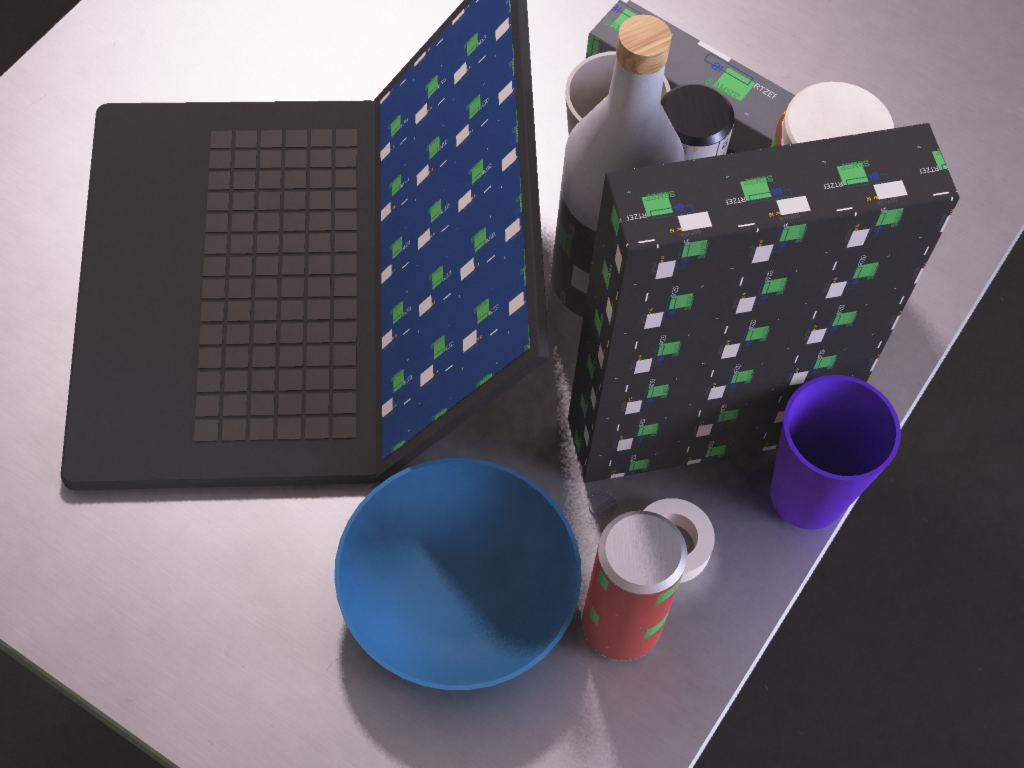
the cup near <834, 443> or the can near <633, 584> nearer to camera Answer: From the camera's viewpoint, the closer of the cup near <834, 443> and the can near <633, 584> is the can.
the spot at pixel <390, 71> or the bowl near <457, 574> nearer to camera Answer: From the camera's viewpoint, the closer of the spot at pixel <390, 71> and the bowl near <457, 574> is the bowl near <457, 574>.
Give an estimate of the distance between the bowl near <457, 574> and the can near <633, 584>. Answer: The can near <633, 584> lies at a distance from the bowl near <457, 574> of about 17.4 centimetres.
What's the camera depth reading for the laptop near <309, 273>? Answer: Along the camera's viewing axis, the laptop near <309, 273> is 115.5 centimetres out.
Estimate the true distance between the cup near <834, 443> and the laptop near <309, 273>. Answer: The cup near <834, 443> and the laptop near <309, 273> are 39.4 centimetres apart.
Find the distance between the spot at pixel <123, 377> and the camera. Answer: The depth of the spot at pixel <123, 377> is 111.1 centimetres.
